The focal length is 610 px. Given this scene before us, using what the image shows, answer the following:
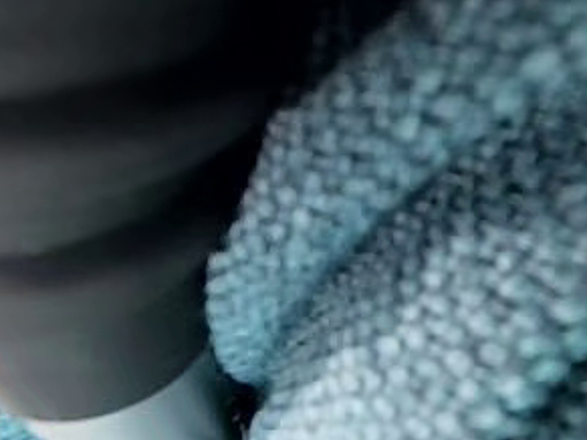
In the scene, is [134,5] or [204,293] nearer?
[134,5]

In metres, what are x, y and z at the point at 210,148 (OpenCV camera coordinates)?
(-0.006, -0.006, 0.050)

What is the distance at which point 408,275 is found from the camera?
1.88 inches

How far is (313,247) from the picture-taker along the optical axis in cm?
5.4

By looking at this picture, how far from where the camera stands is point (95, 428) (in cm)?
7.4

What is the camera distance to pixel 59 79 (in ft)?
0.133

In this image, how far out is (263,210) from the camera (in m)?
0.054

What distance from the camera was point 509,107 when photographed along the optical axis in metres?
0.043

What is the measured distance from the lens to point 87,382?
0.216 ft

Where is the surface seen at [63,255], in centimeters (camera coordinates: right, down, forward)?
(-1.8, 0.3, 5.2)

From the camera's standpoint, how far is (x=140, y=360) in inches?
2.53

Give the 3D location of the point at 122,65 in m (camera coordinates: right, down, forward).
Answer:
(-0.011, -0.010, 0.042)

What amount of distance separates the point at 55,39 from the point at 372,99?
2.1 cm

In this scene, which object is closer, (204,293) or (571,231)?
(571,231)

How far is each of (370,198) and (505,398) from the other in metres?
0.019

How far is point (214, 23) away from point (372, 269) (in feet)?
0.075

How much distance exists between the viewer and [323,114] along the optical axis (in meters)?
0.050

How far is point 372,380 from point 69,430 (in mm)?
41
